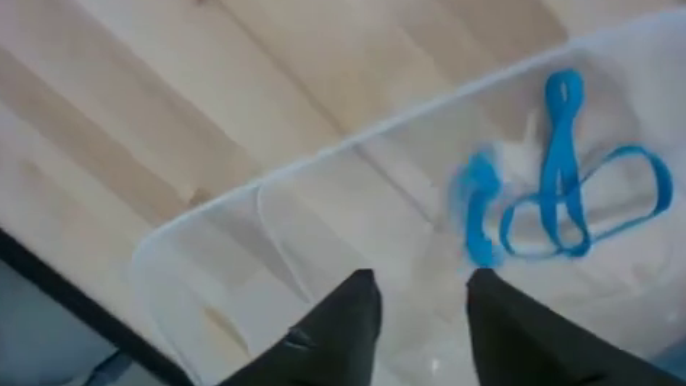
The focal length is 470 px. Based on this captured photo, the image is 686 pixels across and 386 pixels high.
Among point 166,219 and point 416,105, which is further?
point 166,219

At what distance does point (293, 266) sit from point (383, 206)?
0.061 m

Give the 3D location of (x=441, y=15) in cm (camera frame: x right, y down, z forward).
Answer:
(4.0, -7.1, 18.8)

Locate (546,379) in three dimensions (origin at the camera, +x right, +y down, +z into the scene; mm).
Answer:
(29, 27, 64)

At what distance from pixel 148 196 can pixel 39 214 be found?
0.073m

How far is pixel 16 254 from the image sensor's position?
0.294 meters

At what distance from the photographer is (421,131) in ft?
0.671

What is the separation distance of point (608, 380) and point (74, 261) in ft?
0.980

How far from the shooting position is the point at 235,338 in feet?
0.917

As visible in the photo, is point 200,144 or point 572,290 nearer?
point 572,290

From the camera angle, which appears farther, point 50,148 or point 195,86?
point 50,148

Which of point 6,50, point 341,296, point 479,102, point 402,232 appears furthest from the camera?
point 6,50

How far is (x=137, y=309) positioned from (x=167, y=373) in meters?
0.048

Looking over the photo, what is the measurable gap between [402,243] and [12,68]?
21.0 cm

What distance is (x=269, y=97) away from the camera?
0.219m

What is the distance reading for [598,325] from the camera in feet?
0.707

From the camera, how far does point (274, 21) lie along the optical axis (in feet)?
0.676

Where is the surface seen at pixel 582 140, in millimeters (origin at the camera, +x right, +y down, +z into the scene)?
(99, -22, 188)

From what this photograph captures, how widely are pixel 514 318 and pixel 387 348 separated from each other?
18.8 cm

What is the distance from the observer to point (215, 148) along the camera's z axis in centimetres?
23.6

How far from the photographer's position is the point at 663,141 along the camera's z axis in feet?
0.595

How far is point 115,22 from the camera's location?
0.737 ft

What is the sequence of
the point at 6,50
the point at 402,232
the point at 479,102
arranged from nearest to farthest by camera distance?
1. the point at 479,102
2. the point at 402,232
3. the point at 6,50
